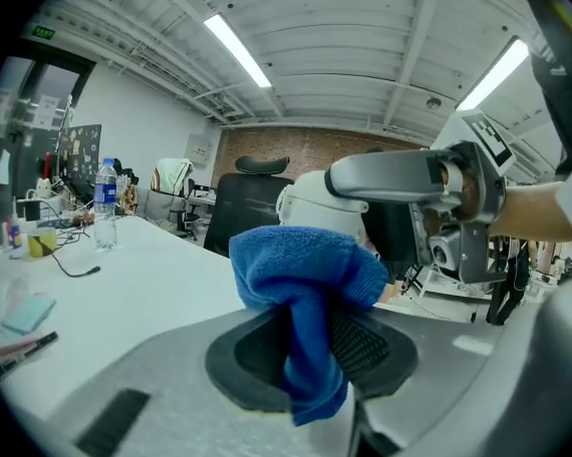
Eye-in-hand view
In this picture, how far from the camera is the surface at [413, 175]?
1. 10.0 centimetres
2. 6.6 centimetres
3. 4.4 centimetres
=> 2
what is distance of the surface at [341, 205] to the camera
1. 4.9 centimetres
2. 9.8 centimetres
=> 2
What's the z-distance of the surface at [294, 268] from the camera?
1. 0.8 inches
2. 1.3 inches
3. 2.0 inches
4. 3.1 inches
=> 4
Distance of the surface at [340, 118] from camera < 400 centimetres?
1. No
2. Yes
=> 2
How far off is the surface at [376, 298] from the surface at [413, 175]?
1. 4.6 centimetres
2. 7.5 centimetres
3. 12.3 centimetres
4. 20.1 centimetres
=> 2
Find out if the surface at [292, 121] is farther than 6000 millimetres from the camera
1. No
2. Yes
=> 1
